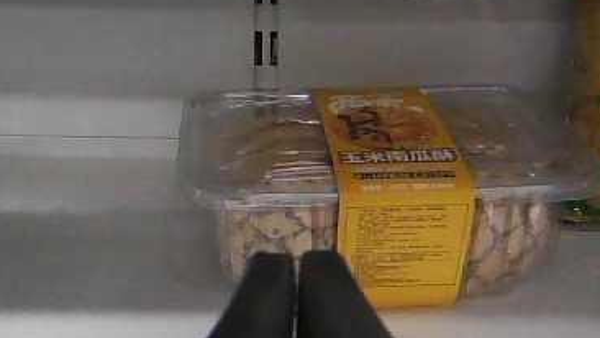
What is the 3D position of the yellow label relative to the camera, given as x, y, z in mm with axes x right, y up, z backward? (58, -37, -434)
